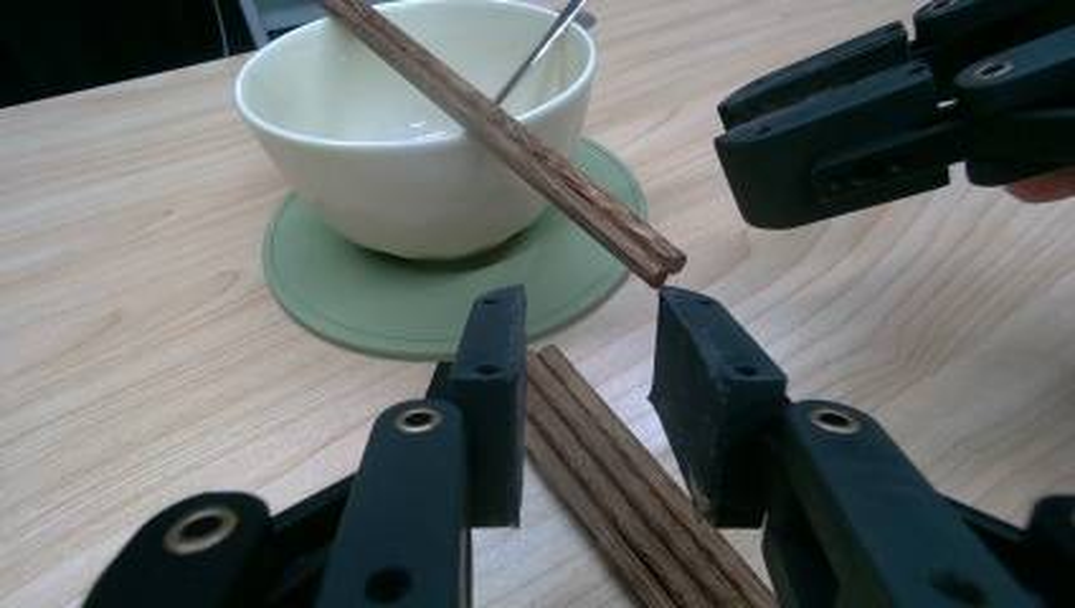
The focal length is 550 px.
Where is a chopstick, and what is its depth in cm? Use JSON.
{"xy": [680, 566], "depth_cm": 13.1}
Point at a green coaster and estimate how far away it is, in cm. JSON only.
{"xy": [381, 302], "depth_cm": 19.8}
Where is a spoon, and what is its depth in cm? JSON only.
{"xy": [551, 36], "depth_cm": 20.6}
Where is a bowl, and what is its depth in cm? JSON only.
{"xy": [396, 178], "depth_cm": 15.4}
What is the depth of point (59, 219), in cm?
25.0
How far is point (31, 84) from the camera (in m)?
1.396
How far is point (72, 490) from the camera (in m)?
0.156
